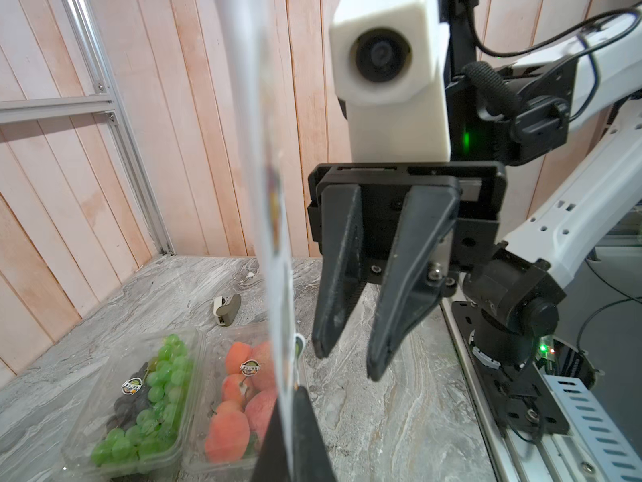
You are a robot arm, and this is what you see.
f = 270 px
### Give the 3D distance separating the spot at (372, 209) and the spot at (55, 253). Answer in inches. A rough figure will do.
roughly 26 inches

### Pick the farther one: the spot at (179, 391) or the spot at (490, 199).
the spot at (179, 391)

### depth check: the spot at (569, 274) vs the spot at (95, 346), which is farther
the spot at (95, 346)

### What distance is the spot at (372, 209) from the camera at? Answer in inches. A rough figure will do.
roughly 6 inches

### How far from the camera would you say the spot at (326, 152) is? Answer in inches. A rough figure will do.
roughly 24 inches

